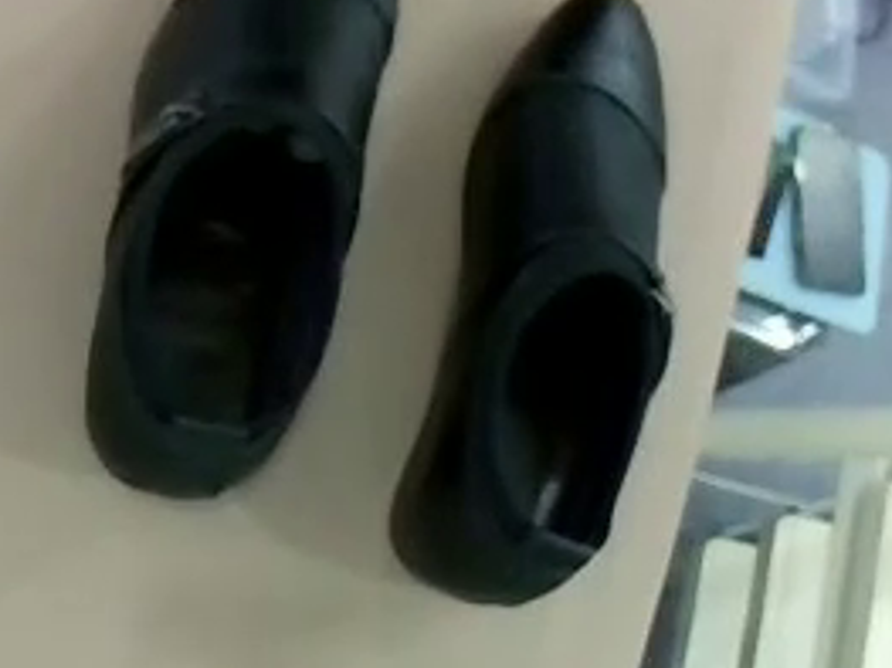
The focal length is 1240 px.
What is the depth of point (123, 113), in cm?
46.3
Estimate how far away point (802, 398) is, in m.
1.666
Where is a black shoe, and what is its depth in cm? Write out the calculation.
Location: (235, 208)
Edge pixels: (129, 152), (358, 198)
Apparent span = √((358 − 129)² + (198 − 152)²) = 234 px
Real span ≈ 7.9 cm
Depth = focal length × real span ÷ apparent span = 1240 × 7.9 ÷ 234 = 41.9 cm
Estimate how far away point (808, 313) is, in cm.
110.4
